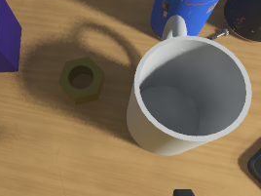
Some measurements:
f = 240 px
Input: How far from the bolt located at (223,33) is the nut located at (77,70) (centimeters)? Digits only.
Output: 15.2
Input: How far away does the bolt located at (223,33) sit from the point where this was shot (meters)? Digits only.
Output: 0.266
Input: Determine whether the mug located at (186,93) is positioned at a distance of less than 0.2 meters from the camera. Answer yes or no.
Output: no
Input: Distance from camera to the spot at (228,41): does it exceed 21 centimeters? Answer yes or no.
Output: yes
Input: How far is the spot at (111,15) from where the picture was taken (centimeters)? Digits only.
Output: 27.1
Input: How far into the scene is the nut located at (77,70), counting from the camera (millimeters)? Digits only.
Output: 236
